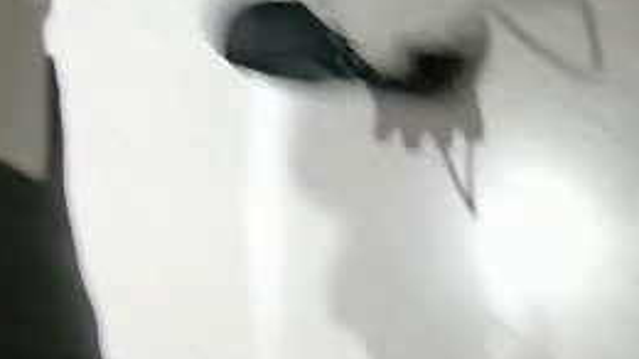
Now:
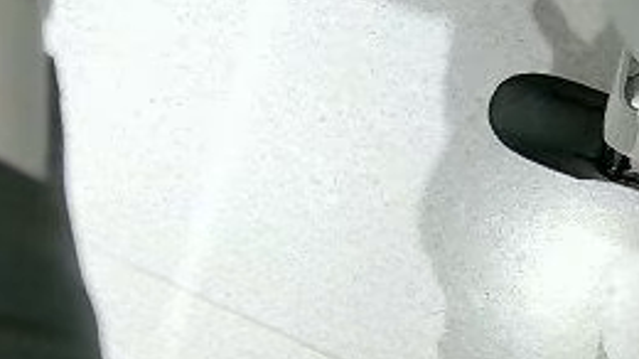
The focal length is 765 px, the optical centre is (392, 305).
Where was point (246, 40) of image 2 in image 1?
[259, 110]
